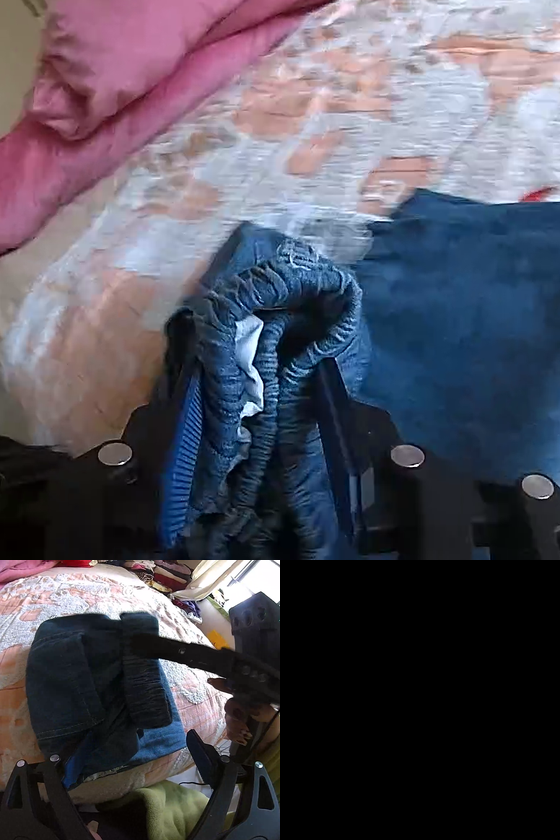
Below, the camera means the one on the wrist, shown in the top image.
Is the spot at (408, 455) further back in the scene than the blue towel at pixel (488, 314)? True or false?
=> False.
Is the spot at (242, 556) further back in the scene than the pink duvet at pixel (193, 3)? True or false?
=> False.
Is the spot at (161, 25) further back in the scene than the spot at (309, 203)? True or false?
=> True.
